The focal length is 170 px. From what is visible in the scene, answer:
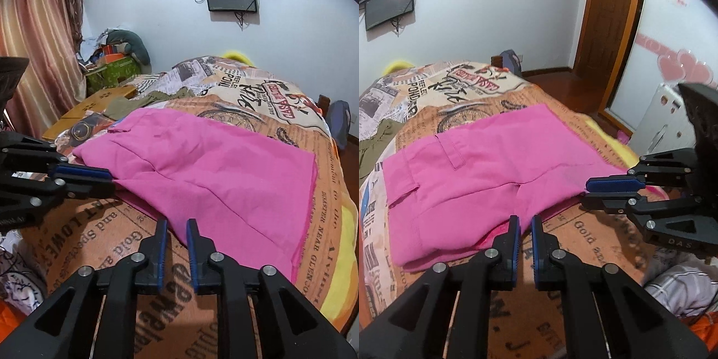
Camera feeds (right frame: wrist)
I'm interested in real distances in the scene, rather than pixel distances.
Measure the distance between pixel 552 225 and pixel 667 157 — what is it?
0.474 feet

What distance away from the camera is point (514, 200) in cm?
15.8

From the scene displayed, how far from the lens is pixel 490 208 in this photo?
145mm

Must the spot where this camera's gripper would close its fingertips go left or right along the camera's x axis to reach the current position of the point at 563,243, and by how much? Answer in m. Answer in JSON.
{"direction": "right", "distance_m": 0.030}

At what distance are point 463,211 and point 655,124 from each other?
1032 millimetres

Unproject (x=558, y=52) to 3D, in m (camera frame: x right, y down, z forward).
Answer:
(0.289, -1.661, 1.761)

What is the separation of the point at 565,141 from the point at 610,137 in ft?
0.563

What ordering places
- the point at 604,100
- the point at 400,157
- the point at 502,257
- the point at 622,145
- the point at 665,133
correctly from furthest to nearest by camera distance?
the point at 604,100, the point at 665,133, the point at 622,145, the point at 400,157, the point at 502,257

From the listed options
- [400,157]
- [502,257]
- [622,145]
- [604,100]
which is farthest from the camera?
[604,100]

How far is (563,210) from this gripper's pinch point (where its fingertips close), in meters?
0.046

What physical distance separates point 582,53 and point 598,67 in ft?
1.061

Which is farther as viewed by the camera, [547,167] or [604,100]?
[604,100]

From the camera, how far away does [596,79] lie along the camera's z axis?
6.062 feet

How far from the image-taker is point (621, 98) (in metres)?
1.178

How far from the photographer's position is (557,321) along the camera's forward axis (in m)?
0.090

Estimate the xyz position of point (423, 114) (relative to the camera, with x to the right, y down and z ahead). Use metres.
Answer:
(-0.253, -0.147, 0.295)

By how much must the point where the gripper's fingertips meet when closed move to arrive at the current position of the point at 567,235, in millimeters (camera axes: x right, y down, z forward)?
(34, 14, 11)

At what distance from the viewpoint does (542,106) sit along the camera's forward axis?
0.378 metres

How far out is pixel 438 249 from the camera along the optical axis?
115 mm

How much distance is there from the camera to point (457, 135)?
0.686 feet

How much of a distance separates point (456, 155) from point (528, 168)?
91mm

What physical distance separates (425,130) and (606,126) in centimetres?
138.5

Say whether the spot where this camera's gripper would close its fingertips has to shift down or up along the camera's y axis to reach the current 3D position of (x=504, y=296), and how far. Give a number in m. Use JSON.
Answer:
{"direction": "down", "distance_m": 0.051}

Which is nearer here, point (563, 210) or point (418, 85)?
point (563, 210)

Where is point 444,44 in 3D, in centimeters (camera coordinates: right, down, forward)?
(-76.6, -114.6, 92.3)

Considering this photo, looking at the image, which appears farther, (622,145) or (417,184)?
(622,145)

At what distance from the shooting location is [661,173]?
0.444ft
